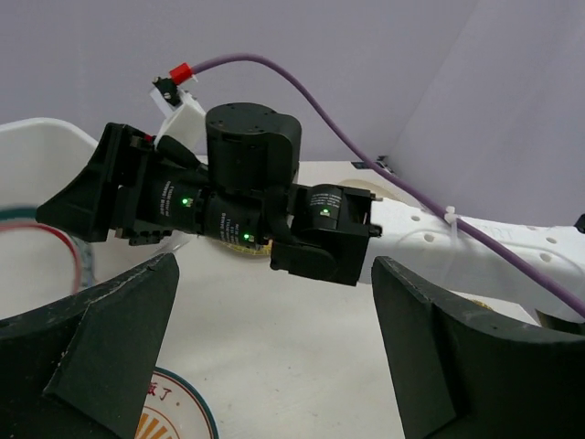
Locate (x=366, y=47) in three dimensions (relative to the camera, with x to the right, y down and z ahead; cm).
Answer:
(17.9, -38.8, 78.6)

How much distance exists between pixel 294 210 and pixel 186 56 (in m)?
0.49

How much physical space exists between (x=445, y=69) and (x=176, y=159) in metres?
0.85

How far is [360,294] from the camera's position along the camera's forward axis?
636mm

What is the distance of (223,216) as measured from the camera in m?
0.29

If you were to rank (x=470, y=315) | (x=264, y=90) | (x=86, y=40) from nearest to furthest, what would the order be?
(x=470, y=315) < (x=86, y=40) < (x=264, y=90)

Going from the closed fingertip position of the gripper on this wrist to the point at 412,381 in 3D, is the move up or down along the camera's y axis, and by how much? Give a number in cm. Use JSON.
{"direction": "down", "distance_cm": 2.8}

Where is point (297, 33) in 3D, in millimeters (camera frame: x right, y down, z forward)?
(23, -372, 700)

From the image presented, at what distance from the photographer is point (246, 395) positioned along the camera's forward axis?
450mm

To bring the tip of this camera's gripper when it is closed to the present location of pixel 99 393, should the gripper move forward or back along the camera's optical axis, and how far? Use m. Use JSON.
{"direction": "back", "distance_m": 0.060}

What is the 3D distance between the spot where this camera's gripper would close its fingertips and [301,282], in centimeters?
47.3

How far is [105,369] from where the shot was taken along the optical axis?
93 millimetres

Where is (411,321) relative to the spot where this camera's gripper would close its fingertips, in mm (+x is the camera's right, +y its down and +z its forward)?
(41, 11, -48)

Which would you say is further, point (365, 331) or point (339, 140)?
point (339, 140)

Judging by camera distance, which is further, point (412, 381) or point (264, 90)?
point (264, 90)

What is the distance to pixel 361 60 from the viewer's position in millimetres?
807

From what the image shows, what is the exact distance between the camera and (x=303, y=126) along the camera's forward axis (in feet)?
2.86

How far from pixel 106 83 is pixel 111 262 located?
0.33 meters

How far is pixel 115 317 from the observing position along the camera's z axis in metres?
0.10

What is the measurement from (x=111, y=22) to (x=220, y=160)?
46.6 cm

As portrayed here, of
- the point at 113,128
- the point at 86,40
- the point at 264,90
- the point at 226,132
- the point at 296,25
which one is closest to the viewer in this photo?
the point at 226,132

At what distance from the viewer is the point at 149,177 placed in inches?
11.74

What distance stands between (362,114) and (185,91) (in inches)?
27.21

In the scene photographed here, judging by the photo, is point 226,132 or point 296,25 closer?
point 226,132

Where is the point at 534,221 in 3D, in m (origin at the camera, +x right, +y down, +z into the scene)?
(0.535, -0.003, 0.764)

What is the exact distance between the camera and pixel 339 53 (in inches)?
30.34

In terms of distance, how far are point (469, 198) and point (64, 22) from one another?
35.22 inches
